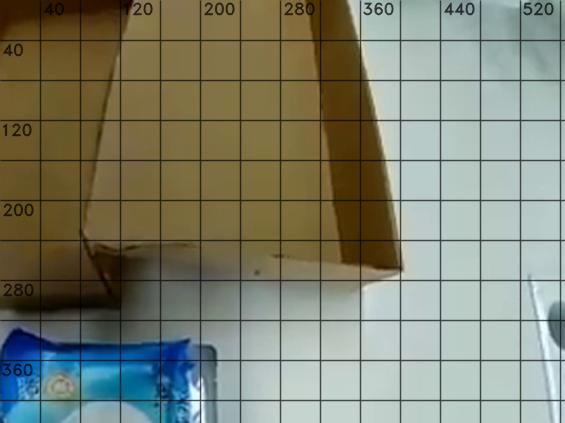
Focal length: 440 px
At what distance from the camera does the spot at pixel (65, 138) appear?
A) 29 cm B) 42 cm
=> A
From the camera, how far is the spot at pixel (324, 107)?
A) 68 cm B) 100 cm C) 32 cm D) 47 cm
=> C
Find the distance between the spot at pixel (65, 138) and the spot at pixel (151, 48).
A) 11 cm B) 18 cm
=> A
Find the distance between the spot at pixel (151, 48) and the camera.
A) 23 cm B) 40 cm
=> A
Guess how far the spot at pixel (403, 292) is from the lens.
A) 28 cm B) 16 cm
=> A
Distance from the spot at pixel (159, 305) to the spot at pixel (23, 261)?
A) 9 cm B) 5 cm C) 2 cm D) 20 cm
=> A
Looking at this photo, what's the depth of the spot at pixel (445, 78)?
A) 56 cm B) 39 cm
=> B
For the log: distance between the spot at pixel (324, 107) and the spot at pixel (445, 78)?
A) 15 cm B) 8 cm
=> A
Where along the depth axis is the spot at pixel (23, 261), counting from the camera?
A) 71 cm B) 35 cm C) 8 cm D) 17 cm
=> D
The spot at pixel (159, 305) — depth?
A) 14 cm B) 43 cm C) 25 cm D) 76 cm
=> C
